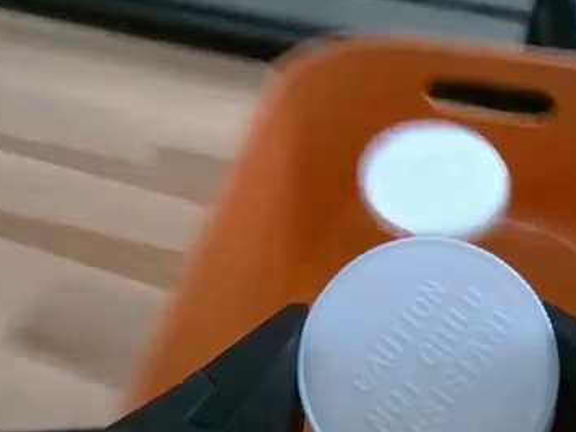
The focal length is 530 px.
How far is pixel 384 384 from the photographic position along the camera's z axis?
8.5cm

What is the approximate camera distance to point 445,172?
176 mm

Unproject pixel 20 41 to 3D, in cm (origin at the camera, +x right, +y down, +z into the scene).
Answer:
(-16.6, -11.0, 36.7)

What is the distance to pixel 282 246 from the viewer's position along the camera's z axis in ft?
0.706

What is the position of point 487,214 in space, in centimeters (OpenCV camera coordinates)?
(6.6, -0.1, 16.5)

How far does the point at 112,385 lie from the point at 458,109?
177 millimetres

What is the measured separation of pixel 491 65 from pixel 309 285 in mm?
115

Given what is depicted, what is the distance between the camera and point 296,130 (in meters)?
0.204

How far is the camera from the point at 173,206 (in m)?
0.269

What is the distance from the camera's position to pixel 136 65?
0.339 m

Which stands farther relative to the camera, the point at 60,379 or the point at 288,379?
the point at 60,379

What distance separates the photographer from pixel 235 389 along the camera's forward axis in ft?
0.231

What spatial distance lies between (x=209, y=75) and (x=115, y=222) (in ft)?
0.358

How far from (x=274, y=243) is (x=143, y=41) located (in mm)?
205

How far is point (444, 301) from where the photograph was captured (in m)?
0.087

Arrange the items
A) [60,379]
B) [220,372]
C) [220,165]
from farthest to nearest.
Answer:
[220,165] > [60,379] > [220,372]

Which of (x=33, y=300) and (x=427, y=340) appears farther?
(x=33, y=300)
